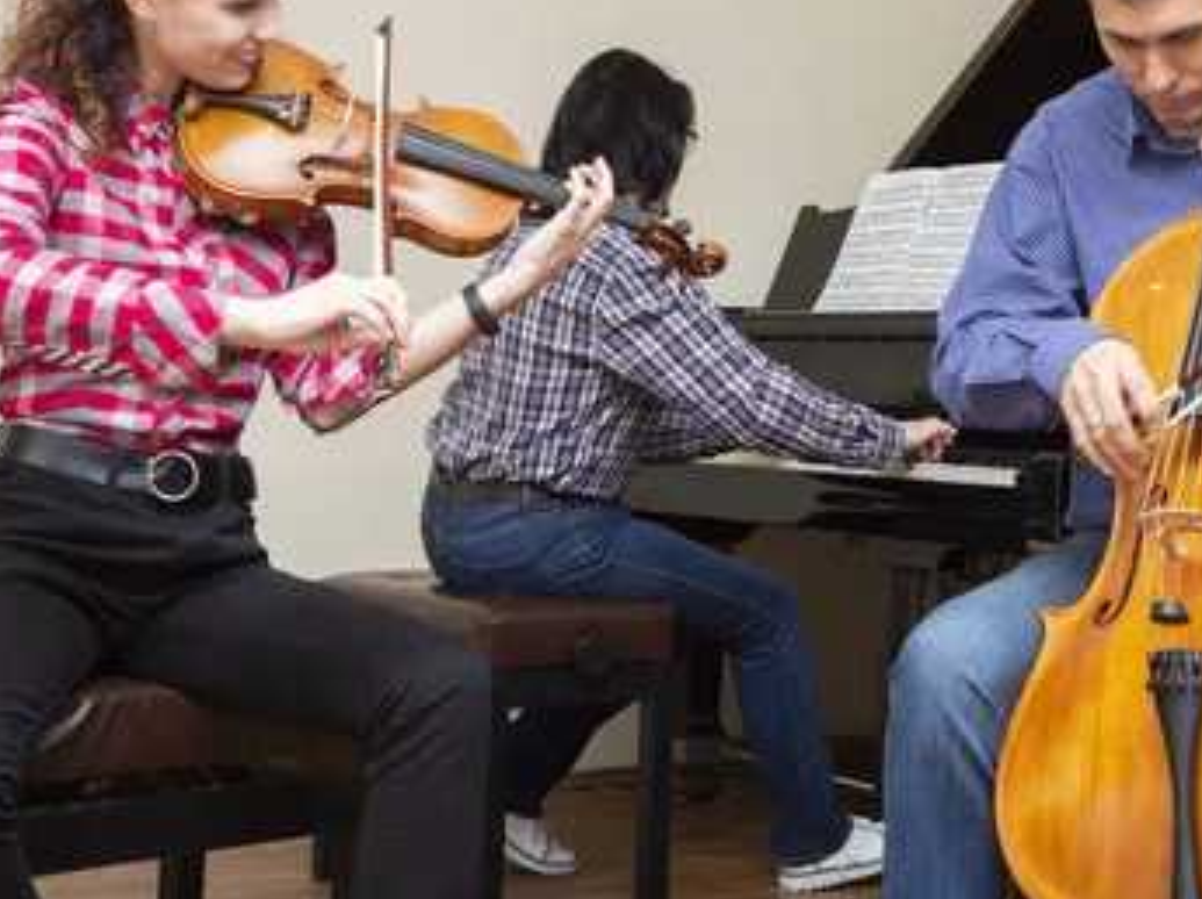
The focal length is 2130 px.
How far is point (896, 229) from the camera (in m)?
3.270
